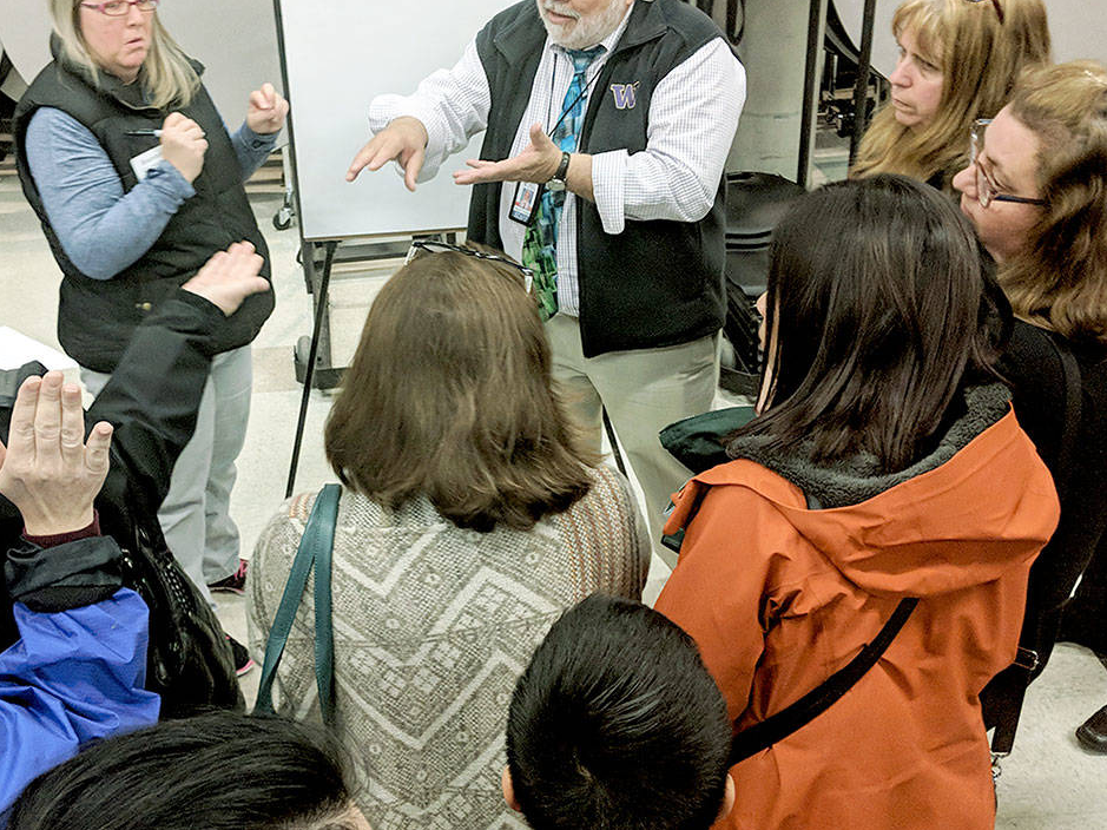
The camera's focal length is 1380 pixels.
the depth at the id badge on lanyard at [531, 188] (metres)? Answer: 2.94m
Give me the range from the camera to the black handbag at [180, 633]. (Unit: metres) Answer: 2.06m
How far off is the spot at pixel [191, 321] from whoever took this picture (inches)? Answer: 86in
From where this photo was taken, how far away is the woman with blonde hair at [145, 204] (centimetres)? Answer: 283cm
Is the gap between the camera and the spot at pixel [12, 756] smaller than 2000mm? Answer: yes
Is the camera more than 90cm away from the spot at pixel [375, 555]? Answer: yes
